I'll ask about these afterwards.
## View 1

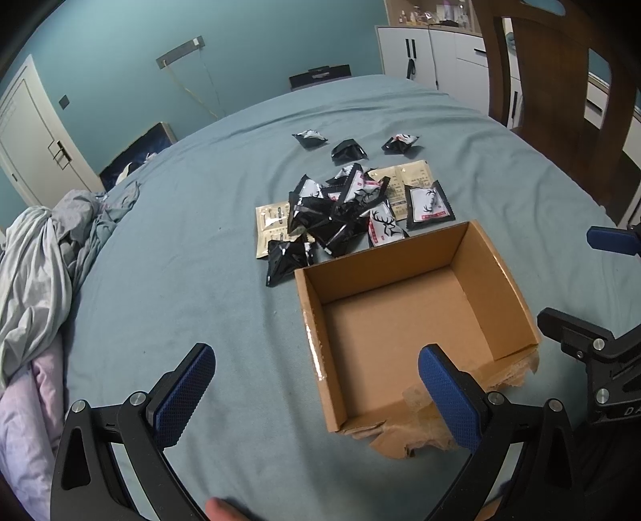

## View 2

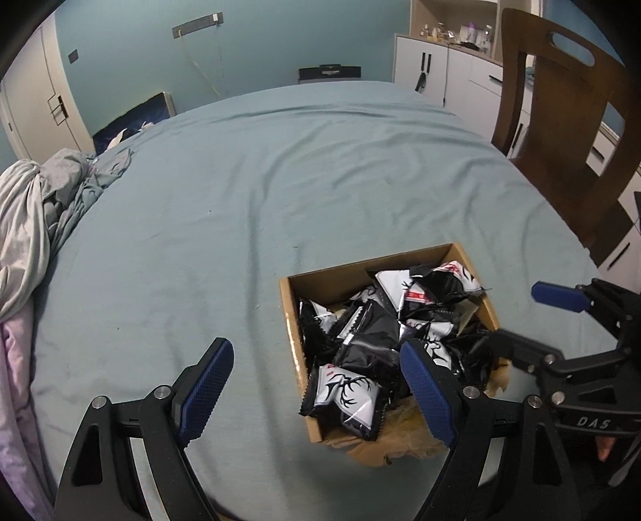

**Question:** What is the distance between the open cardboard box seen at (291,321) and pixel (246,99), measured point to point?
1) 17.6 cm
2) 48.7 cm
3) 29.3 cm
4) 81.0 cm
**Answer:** 4)

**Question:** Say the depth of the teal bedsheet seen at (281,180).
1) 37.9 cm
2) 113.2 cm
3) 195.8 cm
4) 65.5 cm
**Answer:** 1)

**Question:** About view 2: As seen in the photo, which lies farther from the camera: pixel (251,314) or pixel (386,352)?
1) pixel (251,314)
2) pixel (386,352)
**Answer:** 1)

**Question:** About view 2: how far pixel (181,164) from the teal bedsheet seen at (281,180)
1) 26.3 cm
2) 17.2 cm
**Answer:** 1)

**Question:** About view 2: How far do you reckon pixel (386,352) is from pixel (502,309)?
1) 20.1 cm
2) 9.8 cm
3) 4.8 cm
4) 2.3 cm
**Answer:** 1)

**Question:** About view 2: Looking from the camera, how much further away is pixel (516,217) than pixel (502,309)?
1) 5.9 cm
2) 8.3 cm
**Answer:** 2)

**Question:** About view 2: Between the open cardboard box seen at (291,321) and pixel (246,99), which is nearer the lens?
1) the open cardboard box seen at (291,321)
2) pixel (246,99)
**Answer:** 1)

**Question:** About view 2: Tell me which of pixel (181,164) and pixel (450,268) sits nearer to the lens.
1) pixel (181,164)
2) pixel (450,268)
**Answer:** 2)

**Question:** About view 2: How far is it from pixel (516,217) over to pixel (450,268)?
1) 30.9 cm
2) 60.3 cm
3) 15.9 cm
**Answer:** 1)

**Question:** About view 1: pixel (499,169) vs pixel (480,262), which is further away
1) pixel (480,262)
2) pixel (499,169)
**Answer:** 2)

